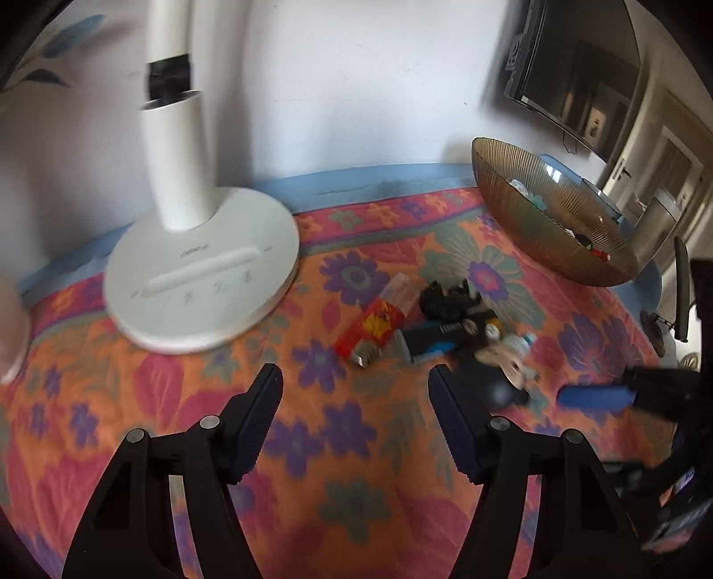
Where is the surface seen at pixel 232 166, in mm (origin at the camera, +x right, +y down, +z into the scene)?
(-128, -139, 247)

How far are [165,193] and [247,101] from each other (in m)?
0.13

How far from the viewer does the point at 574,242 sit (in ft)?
0.56

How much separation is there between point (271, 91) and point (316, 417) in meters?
0.28

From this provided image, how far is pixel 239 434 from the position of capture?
0.07 metres

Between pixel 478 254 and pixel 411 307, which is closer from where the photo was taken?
pixel 411 307

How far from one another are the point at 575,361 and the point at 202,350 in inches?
11.28

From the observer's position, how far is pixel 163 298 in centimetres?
14.1

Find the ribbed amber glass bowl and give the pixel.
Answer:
(548,218)

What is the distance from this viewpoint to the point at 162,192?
15.0cm

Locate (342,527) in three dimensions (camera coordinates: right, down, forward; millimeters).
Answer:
(-5, 109, 96)

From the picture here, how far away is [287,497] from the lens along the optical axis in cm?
10.2

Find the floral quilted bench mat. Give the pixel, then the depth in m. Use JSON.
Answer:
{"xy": [339, 450], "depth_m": 0.122}

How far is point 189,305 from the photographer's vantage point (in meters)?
0.14

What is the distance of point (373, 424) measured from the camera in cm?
13.3

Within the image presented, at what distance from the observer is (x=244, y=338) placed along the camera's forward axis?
0.15 m

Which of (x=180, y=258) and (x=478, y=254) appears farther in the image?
(x=478, y=254)

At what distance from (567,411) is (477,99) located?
44.0 cm

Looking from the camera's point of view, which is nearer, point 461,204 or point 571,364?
point 571,364
